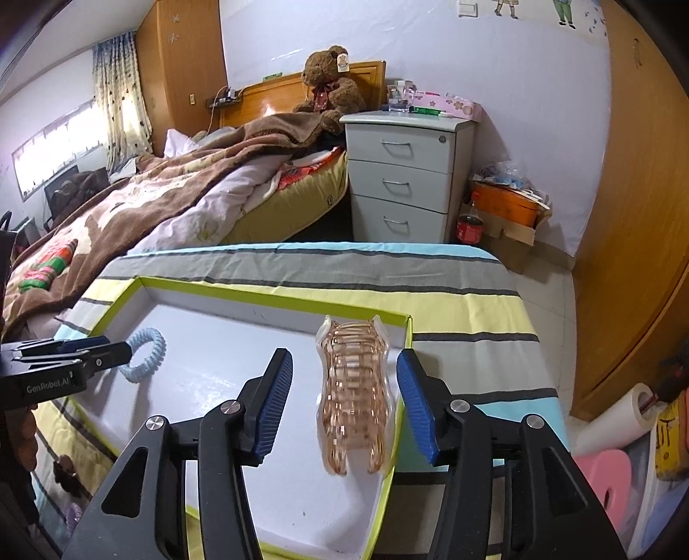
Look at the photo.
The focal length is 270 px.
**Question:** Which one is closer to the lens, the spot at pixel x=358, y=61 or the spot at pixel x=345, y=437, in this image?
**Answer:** spot at pixel x=345, y=437

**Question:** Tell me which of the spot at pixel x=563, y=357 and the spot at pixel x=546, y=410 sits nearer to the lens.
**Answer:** spot at pixel x=546, y=410

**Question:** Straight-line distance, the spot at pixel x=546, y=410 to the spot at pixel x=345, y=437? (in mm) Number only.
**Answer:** 142

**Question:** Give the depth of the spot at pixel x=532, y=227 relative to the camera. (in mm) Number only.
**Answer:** 835

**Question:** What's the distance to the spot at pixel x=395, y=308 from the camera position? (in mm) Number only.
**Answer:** 216

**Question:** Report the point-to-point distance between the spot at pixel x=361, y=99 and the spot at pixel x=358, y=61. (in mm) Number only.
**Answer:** 334

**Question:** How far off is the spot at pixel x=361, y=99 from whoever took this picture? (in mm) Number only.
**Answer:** 926

